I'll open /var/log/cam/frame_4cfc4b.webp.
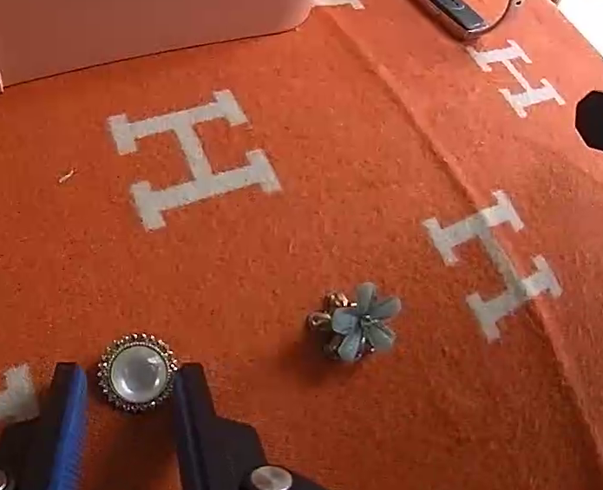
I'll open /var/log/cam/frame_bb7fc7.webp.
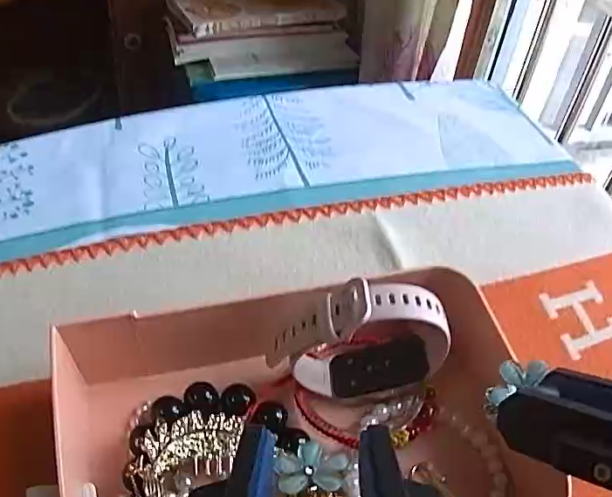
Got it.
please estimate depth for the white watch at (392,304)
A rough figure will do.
The camera is 8 inches from the white watch at (392,304).
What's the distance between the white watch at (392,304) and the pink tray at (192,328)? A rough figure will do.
Roughly 3 inches.
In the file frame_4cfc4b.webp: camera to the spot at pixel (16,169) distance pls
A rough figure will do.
About 6 inches from the camera.
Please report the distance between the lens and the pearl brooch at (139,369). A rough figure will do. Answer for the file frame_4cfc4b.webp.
About 5 inches.
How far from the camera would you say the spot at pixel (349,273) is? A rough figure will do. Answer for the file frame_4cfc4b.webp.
The spot at pixel (349,273) sits about 6 inches away.
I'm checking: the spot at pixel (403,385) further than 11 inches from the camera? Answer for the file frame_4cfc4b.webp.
nope
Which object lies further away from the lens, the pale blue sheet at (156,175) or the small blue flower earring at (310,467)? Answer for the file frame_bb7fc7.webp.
It's the pale blue sheet.
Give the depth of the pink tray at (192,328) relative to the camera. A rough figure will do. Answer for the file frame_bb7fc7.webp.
Around 8 inches.
